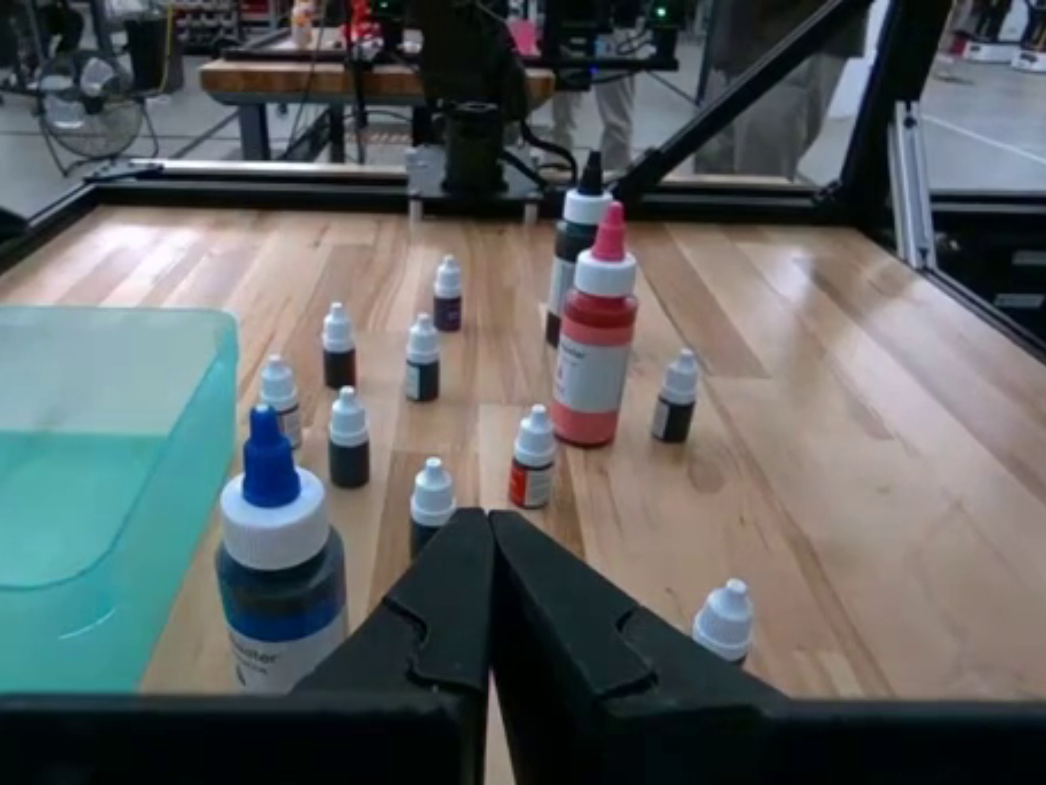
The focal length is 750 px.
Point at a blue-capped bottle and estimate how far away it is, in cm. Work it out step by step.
Position in the image: (278, 561)
Edges: (218, 552), (341, 543)
Apparent span = √((341 - 218)² + (552 - 543)²) = 123 px
Physical span ≈ 3.2 cm
Depth = focal length · physical span / apparent span = 750 · 3.2 / 123 = 19.5 cm
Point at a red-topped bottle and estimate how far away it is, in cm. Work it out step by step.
Position in the image: (599, 308)
Edges: (578, 443), (617, 203)
Apparent span = √((617 - 578)² + (443 - 203)²) = 243 px
Physical span ≈ 11.9 cm
Depth = focal length · physical span / apparent span = 750 · 11.9 / 243 = 36.7 cm
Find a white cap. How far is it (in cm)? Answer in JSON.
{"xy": [723, 620], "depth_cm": 23.5}
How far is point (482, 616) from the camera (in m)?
0.072
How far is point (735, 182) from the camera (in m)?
0.761
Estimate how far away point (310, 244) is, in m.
0.643
